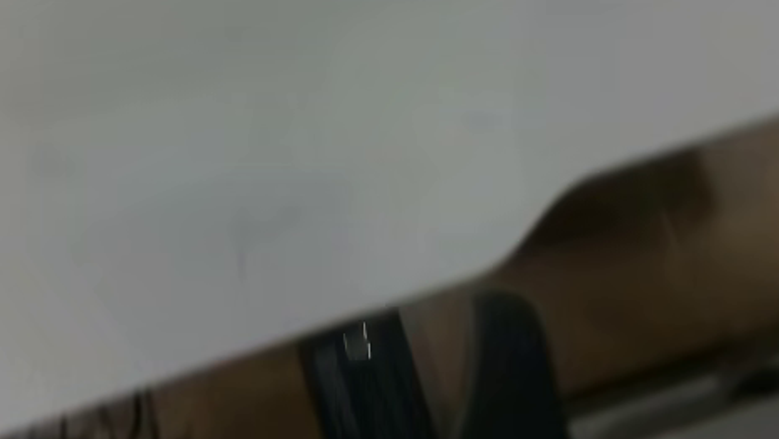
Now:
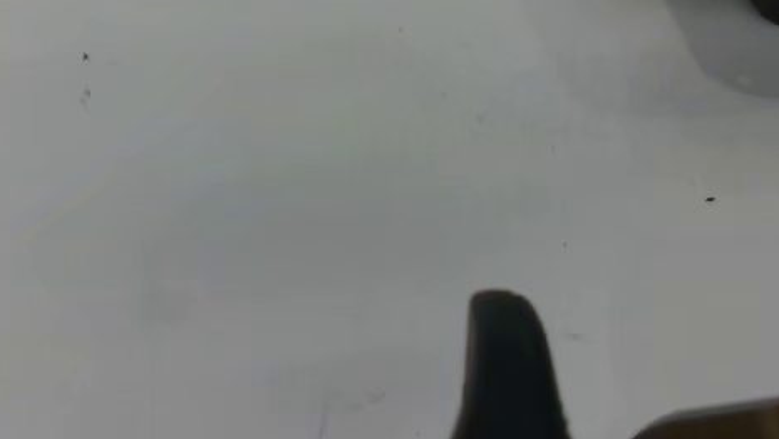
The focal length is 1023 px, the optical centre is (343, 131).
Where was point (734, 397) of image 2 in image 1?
[644, 154]
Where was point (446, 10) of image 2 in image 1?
out of view
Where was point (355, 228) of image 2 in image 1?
[243, 45]
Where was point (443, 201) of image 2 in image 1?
[331, 0]
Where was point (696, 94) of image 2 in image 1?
out of view
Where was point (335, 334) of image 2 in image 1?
[241, 161]
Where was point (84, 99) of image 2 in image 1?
out of view
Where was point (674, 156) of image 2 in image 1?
out of view
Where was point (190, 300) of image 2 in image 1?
[81, 152]
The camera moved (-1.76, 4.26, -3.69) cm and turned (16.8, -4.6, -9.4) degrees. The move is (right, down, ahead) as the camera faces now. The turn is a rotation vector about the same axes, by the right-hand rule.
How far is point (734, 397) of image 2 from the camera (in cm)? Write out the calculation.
Match in image 1: (644, 154)
Lens distortion: small
With the camera's turn undone = (644, 154) rotated by (-16.8, 4.6, 9.4) degrees = (722, 531)
Shift in y = 531 - 397 = 134 px
Pixels from centre = 531 - 131 = 400 px
Depth = (focal length * move down - pixels from centre * move ahead) / shift = (1023 * 4.26 - 400 * (-3.69)) / 134 = (4357.98 - (-1476)) / 134 = 5833.98 / 134 = 43.5 cm
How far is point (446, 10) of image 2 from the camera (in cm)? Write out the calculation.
Match in image 1: out of view, so can't triangulate
Depth ~ 51.5 cm
